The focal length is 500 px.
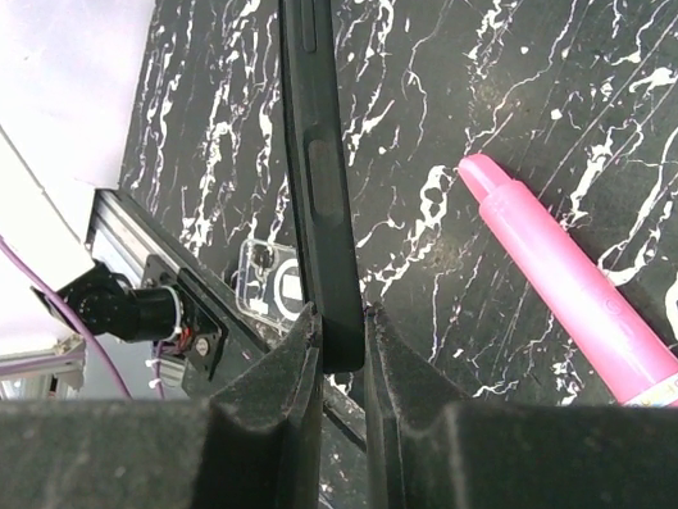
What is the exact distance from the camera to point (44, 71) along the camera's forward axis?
0.681 meters

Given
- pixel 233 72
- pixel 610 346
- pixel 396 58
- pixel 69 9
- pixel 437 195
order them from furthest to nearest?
pixel 69 9, pixel 233 72, pixel 396 58, pixel 437 195, pixel 610 346

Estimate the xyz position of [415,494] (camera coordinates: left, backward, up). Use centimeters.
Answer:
(-0.9, -5.5, -2.6)

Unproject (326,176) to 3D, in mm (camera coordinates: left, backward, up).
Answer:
(3, -127, 20)

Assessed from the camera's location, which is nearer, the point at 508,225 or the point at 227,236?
the point at 508,225

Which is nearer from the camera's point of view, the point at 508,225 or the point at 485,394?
the point at 508,225

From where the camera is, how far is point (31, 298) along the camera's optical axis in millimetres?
806

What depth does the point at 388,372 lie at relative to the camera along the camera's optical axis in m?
0.092

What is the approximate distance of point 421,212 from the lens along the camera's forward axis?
36.6 centimetres

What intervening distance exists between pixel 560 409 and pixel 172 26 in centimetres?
71.6

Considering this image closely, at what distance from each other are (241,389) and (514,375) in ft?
0.878

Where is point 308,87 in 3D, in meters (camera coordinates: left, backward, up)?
(0.008, -0.126, 0.042)

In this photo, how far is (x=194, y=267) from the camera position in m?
0.598

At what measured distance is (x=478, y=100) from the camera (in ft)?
1.094

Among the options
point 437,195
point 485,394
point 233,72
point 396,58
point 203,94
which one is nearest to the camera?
point 485,394

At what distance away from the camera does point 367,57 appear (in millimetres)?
404

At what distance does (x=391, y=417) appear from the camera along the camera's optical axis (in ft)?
0.230

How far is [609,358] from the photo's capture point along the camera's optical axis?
0.802 feet

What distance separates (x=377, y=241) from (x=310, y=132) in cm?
27.2

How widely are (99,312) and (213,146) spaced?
0.701 feet

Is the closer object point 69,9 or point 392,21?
point 392,21

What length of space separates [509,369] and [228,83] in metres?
0.416

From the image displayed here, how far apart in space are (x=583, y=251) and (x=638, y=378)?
8.0 cm
